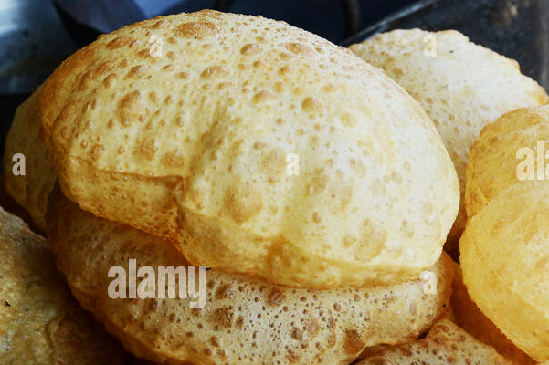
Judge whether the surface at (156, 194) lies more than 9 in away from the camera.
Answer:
yes
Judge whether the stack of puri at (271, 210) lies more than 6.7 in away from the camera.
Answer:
yes
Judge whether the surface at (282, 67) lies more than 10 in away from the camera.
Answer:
yes
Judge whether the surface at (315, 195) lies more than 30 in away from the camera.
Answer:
no
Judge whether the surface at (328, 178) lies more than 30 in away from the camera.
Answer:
no
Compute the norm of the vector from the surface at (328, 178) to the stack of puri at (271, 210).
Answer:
Straight line: 2.3 cm.
